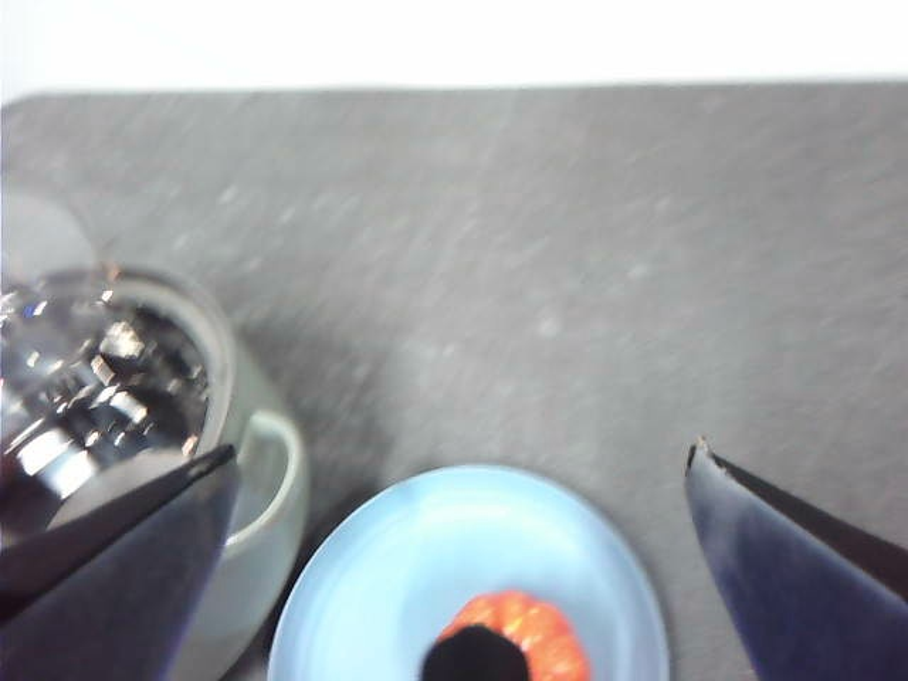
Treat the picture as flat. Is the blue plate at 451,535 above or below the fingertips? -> below
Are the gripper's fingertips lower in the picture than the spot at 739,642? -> no
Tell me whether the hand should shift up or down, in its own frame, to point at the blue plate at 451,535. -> down
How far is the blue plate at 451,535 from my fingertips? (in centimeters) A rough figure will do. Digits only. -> 26
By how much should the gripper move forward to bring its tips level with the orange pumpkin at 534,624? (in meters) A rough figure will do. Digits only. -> 0.11
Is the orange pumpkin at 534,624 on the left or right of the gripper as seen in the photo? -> right
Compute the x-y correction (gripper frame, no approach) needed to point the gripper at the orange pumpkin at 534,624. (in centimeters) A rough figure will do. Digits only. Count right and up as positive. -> 3, -15
